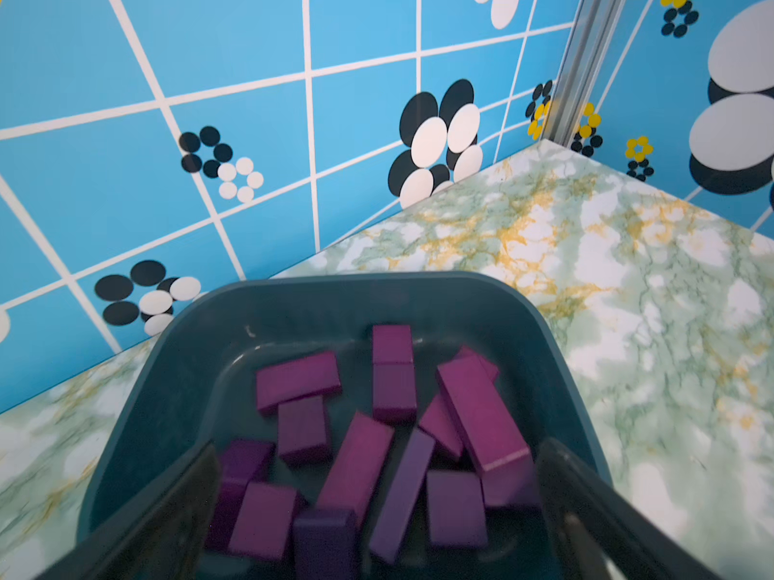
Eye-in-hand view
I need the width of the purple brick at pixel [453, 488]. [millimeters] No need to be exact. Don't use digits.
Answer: twenty-nine millimetres
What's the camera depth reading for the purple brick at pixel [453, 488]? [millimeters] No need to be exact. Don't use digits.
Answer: one hundred seventy-four millimetres
